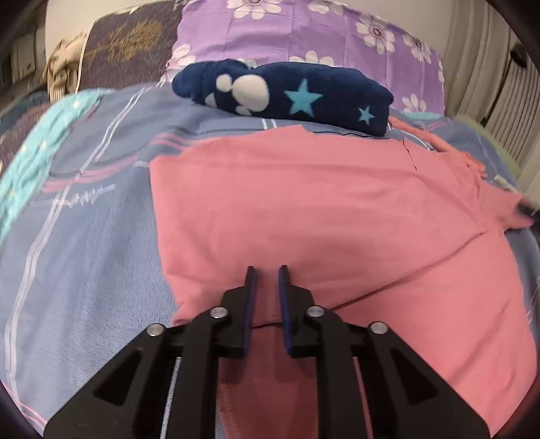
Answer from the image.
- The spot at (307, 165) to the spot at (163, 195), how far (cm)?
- About 12.8 cm.
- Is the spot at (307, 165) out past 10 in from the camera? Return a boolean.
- False
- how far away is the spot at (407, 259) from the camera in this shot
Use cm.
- About 12.8 cm.
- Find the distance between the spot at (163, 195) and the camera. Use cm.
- About 14.3 cm.
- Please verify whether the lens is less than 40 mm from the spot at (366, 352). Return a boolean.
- False
